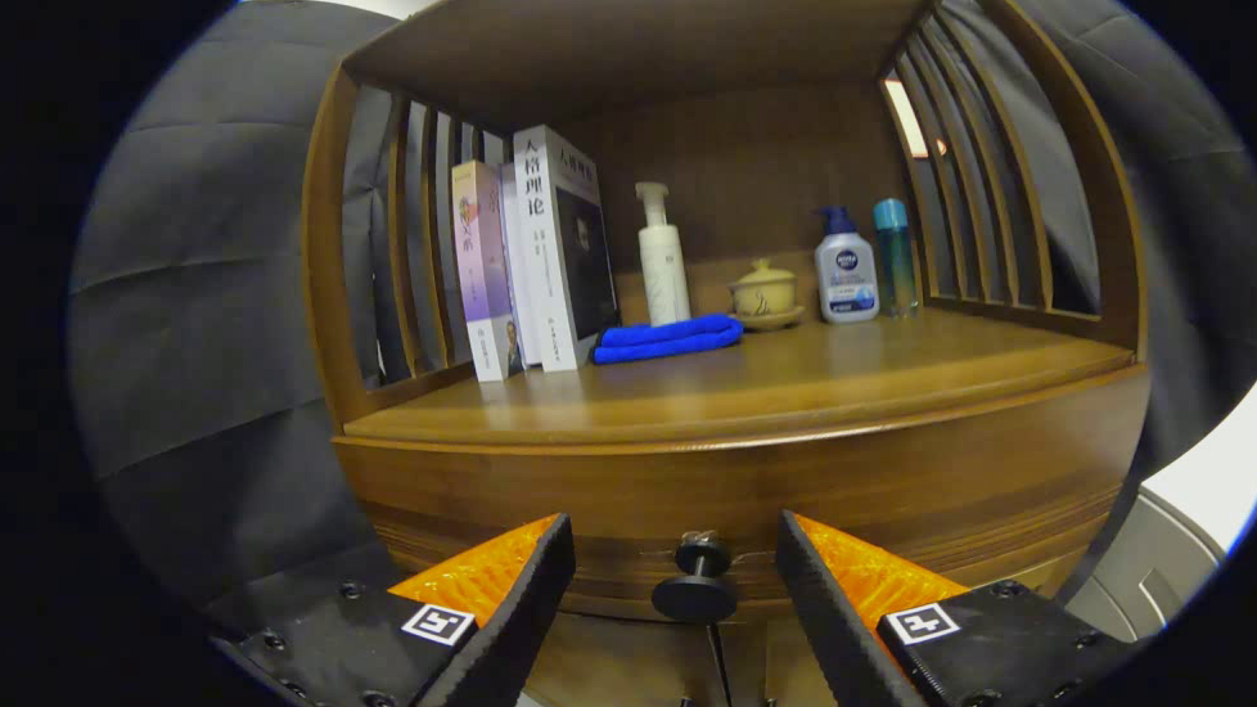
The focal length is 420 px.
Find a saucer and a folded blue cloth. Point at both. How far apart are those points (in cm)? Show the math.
Saucer: at (770, 324), depth ≈ 43.7 cm
Folded blue cloth: at (668, 338), depth ≈ 38.5 cm
Difference across the image ≈ 10.6 cm
Depth difference = 43.7 - 38.5 = 5.2 cm
Total distance = √(difference across the image² + depth difference²) = √(10.6² + 5.2²) = 11.8 cm
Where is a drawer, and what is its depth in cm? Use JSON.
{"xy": [739, 505], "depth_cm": 18.0}
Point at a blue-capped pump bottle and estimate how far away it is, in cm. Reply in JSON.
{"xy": [846, 268], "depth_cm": 41.2}
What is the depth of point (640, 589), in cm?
19.6
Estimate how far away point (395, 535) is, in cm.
22.9
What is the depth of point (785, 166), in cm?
48.5
